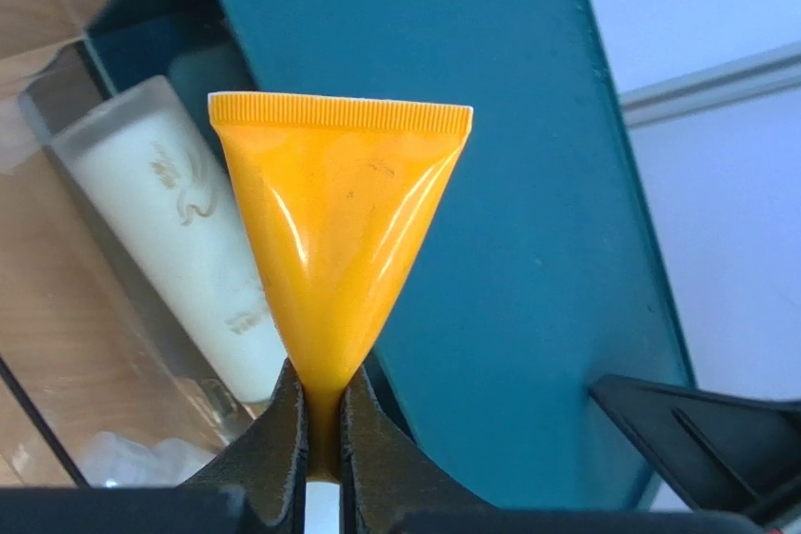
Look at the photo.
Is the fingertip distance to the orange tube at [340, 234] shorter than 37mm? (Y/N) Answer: N
